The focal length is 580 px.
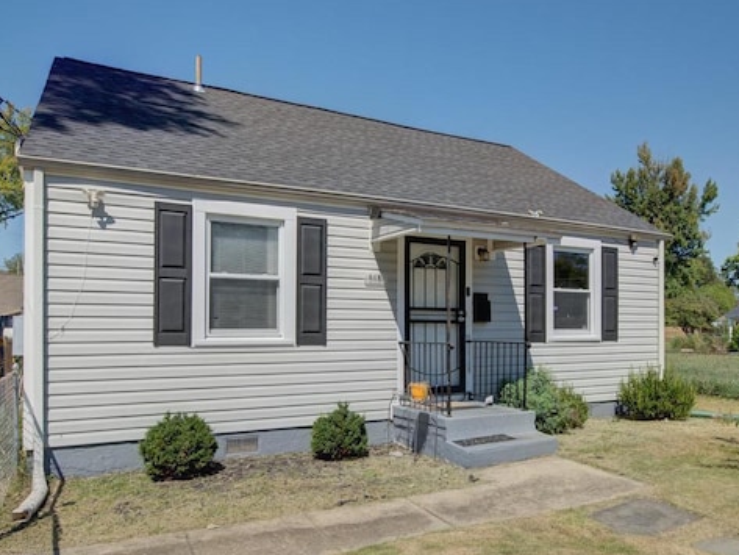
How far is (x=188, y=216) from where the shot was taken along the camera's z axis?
256 inches

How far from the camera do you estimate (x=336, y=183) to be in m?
7.51

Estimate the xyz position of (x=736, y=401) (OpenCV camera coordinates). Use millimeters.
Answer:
(8043, 2702, 12335)

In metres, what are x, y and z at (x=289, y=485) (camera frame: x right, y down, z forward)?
(-0.79, 2.08, 5.77)

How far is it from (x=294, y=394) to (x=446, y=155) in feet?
18.3

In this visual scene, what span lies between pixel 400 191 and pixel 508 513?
4.55 meters

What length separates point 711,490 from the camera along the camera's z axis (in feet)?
18.2

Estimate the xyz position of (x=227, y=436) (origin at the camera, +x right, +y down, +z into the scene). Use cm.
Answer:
(-163, 184, 667)

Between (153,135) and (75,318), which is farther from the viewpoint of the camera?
(153,135)

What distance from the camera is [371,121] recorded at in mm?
10978

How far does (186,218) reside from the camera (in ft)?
21.3

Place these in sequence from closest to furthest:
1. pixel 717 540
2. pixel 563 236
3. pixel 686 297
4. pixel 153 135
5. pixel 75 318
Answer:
pixel 717 540 < pixel 75 318 < pixel 153 135 < pixel 563 236 < pixel 686 297

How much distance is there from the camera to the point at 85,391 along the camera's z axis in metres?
6.03

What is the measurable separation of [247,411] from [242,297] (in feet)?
4.39

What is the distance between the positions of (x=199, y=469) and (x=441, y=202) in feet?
15.4

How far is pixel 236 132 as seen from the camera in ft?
27.2

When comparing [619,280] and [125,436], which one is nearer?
[125,436]

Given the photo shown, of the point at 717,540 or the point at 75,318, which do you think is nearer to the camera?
the point at 717,540

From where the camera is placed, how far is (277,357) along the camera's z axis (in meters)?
6.92

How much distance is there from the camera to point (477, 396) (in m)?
8.34

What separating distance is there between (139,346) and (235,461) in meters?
1.68

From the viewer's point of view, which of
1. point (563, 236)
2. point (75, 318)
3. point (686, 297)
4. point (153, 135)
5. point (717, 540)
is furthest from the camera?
point (686, 297)

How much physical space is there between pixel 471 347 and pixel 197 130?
4852 millimetres
